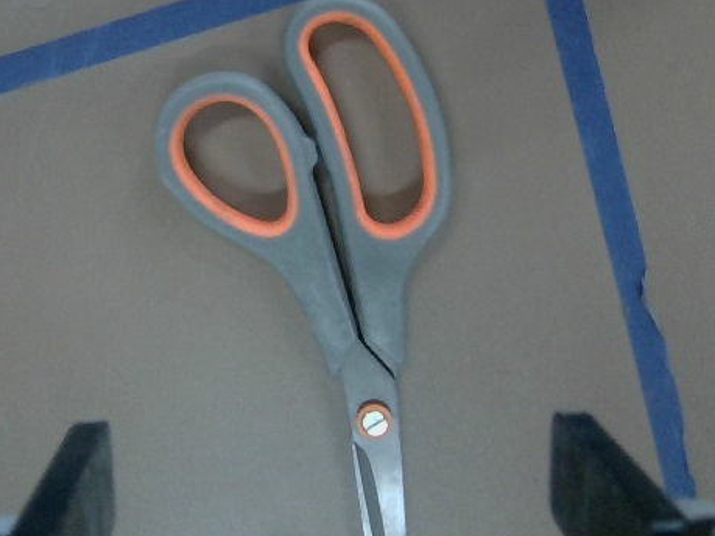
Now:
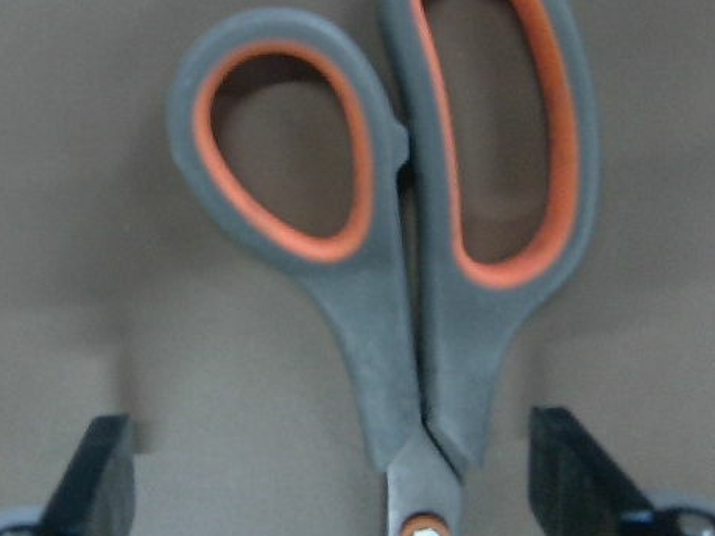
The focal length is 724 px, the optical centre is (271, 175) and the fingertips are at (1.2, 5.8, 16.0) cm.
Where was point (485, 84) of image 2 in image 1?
[366, 101]
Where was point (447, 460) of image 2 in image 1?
[382, 363]
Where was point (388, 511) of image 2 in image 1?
[347, 403]
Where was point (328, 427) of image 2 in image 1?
[299, 352]
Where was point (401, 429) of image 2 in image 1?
[343, 344]
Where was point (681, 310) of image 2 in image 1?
[532, 239]
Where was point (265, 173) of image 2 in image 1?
[226, 184]
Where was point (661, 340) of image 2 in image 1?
[521, 262]
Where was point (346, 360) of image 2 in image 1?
[299, 302]
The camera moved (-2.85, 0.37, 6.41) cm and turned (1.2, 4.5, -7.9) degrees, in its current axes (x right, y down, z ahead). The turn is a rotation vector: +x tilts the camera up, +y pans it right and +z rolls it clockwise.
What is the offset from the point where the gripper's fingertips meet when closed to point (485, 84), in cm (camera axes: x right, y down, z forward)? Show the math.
Match in image 1: (366, 101)
Lens distortion: small
Corrected for the turn = (366, 101) rotated by (-1.2, -4.5, 7.9) degrees = (317, 126)
Disparity in x = 317 - 485 = -168 px
Pixels from centre = 317 - 271 = 46 px
Depth = (focal length · move right - pixels from centre · move ahead) / disparity = (724 · (-2.85) - 46 · 6.41) / (-168) = (-2063.4 - 294.86) / (-168) = -2358.26 / (-168) = 14.0 cm
Right of the camera = (x - centre x) · depth / focal length = (485 - 271) · 14.0 / 724 = 4.1 cm
Down from the camera = (y - centre y) · depth / focal length = (84 - 175) · 14.0 / 724 = -1.8 cm
Offset = (right, down, depth) - fingertips = (4.1, -1.8, 14.0) - (1.2, 5.8, 16.0) = (2.9, -7.6, -2.0) cm
Between the fingers? no
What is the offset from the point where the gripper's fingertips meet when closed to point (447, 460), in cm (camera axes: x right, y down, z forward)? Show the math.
Match in image 1: (382, 363)
Lens distortion: small
Corrected for the turn = (382, 363) rotated by (-1.2, -4.5, 7.9) degrees = (297, 387)
Disparity in x = 297 - 447 = -150 px
Pixels from centre = 297 - 271 = 26 px
Depth = (focal length · move right - pixels from centre · move ahead) / disparity = (724 · (-2.85) - 26 · 6.41) / (-150) = (-2063.4 - 166.66) / (-150) = -2230.06 / (-150) = 14.9 cm
Right of the camera = (x - centre x) · depth / focal length = (447 - 271) · 14.9 / 724 = 3.6 cm
Down from the camera = (y - centre y) · depth / focal length = (460 - 175) · 14.9 / 724 = 5.9 cm
Offset = (right, down, depth) - fingertips = (3.6, 5.9, 14.9) - (1.2, 5.8, 16.0) = (2.4, 0.1, -1.1) cm
Between the fingers? maybe
